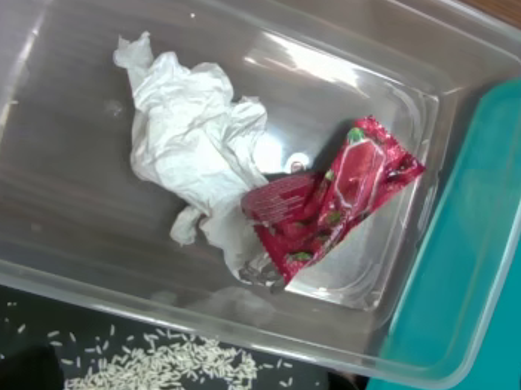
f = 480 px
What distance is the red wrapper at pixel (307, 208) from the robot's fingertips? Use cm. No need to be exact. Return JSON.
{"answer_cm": 19}
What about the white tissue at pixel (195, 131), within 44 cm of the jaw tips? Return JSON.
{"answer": true}
